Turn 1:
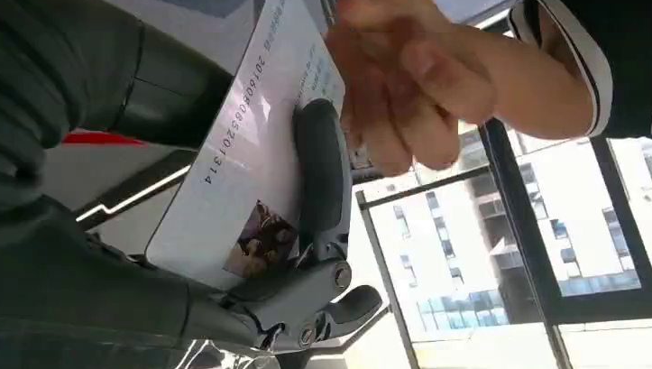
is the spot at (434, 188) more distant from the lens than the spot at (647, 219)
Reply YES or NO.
YES

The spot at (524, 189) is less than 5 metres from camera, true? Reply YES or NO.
YES

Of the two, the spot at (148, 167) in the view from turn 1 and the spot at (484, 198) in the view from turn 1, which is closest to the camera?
the spot at (484, 198) in the view from turn 1

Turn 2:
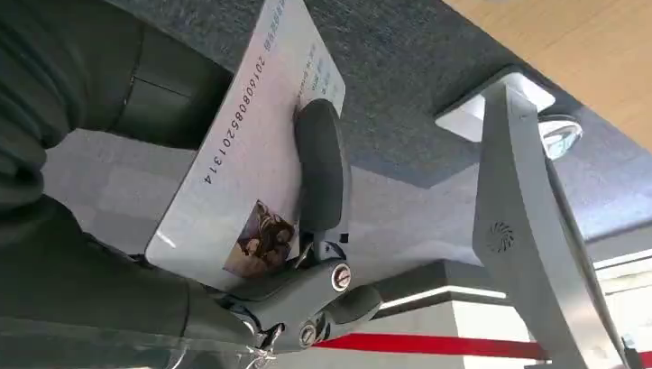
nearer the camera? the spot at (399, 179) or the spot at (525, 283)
the spot at (525, 283)

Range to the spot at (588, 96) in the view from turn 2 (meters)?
0.24 metres

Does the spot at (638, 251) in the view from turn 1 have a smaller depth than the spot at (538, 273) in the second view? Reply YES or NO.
NO

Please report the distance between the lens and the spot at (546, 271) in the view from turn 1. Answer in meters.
3.19 metres

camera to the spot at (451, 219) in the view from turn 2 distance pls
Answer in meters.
2.54 metres

